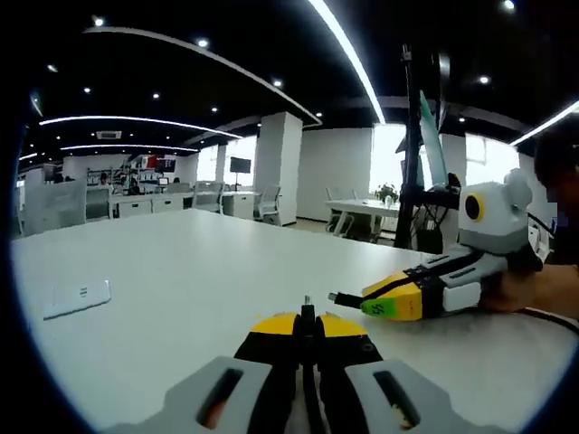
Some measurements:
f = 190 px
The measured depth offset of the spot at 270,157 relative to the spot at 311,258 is three thousand five hundred seventy-seven millimetres.
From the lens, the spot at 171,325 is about one hundred twelve millimetres away.
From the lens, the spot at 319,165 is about four thousand nine hundred forty millimetres away.
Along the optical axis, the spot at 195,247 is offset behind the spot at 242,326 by one hundred seventy millimetres.
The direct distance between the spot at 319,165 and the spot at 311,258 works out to four thousand nine hundred three millimetres.
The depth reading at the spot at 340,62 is two thousand one hundred forty-six millimetres.
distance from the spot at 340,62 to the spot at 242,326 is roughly three thousand three hundred two millimetres
